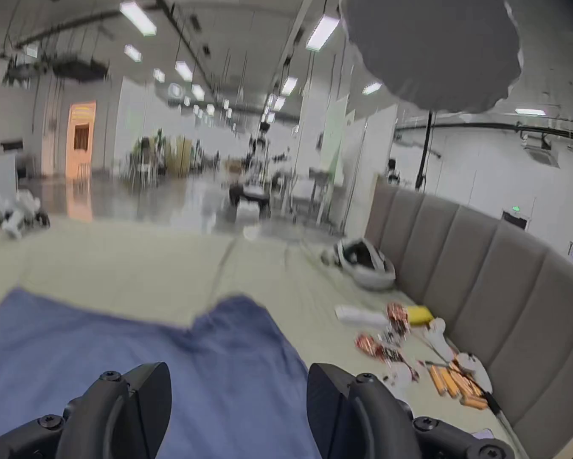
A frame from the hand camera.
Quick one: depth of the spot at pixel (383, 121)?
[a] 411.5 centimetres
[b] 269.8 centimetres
b
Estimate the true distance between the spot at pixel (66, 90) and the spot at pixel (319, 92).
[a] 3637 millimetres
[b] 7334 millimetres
b
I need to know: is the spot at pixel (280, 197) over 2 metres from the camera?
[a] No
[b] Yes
b
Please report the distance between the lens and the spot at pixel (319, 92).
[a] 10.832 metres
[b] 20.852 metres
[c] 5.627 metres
c
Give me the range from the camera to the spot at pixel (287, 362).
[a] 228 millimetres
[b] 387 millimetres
b
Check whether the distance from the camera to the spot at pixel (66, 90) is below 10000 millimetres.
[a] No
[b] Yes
b
